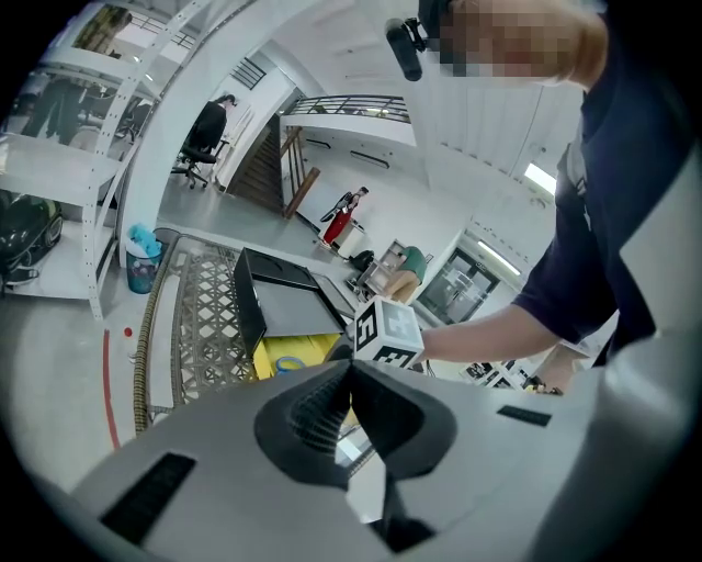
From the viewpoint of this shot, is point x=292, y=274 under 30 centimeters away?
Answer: No
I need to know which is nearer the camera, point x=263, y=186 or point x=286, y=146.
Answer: Point x=263, y=186
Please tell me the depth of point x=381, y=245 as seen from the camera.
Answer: 368 centimeters
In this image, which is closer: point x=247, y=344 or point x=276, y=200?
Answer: Point x=247, y=344
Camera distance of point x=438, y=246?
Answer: 312 centimeters
